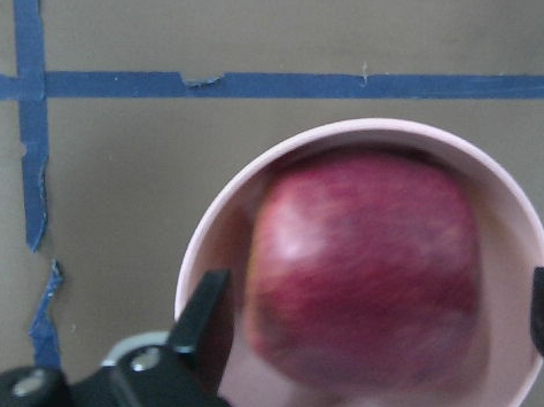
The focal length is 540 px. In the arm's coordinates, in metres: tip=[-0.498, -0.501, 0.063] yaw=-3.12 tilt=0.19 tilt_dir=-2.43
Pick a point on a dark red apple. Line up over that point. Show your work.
Dark red apple: pixel (360, 267)
Going straight down, the gripper lands at: (380, 290)
Gap right in the picture ~ -0.007 m
Gap up in the picture ~ 0.008 m
Picture right, in the arm's axes = (cos(yaw), sin(yaw)) = (cos(-3.12), sin(-3.12)) = (-1.000, -0.022)
Picture up, in the arm's axes = (-sin(yaw), cos(yaw)) = (0.022, -1.000)
Move = gap right * picture right + gap up * picture up = -0.007 * (-1.000, -0.022) + 0.008 * (0.022, -1.000) = (0.007, -0.008) m
Target = tip + move = (-0.498, -0.501) + (0.007, -0.008) = (-0.491, -0.509) m
Length of the move = sqrt(0.007**2 + (-0.008)**2) = 0.011 m
Already lined up (within 0.02 m)? 0.011 < 0.02, so yes
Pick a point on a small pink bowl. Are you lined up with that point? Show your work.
Small pink bowl: pixel (208, 243)
Going straight down, the gripper lands at: (380, 290)
Gap right in the picture ~ -0.052 m
Gap up in the picture ~ 0.013 m
Picture right, in the arm's axes = (cos(yaw), sin(yaw)) = (cos(-3.12), sin(-3.12)) = (-1.000, -0.022)
Picture up, in the arm's axes = (-sin(yaw), cos(yaw)) = (0.022, -1.000)
Move = gap right * picture right + gap up * picture up = -0.052 * (-1.000, -0.022) + 0.013 * (0.022, -1.000) = (0.052, -0.012) m
Target = tip + move = (-0.498, -0.501) + (0.052, -0.012) = (-0.446, -0.513) m
Length of the move = sqrt(0.052**2 + (-0.012)**2) = 0.053 m
Lined up (within 0.02 m)? 0.053 >= 0.02, so no
